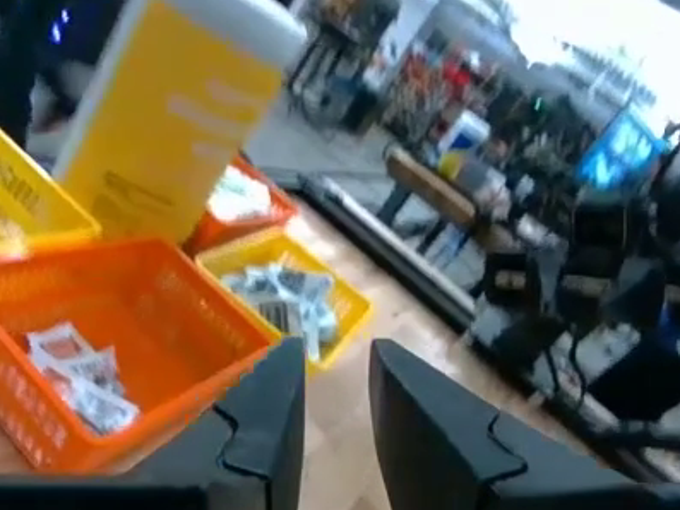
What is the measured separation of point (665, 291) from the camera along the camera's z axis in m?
0.496

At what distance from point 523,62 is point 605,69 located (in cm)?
53.4

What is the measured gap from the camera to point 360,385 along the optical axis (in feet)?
1.580

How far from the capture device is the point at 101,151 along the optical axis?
0.333m

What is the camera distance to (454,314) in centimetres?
75.3

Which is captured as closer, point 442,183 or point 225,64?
point 225,64

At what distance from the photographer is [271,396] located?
78 millimetres

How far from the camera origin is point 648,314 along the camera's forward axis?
492 millimetres

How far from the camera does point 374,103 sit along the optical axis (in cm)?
459.5

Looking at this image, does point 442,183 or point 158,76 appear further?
point 442,183

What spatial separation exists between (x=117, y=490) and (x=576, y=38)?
4262mm

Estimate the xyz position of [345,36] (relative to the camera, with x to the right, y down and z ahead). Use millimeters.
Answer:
(28, -1808, 4686)

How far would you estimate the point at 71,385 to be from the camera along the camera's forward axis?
276 mm

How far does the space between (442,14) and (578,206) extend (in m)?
4.145

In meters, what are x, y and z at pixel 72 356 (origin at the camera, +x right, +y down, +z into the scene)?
(-0.150, 0.057, 0.295)

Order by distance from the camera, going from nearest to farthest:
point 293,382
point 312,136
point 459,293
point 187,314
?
point 293,382, point 187,314, point 459,293, point 312,136

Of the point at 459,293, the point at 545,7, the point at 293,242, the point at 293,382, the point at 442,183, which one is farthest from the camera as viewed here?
the point at 545,7

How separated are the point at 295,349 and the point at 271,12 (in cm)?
27.8

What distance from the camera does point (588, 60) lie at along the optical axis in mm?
3732

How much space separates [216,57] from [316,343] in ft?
0.695

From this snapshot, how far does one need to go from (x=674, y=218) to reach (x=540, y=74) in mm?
3716

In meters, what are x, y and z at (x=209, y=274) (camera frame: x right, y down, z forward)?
(-0.087, 0.013, 0.360)

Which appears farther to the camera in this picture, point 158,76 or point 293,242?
point 293,242
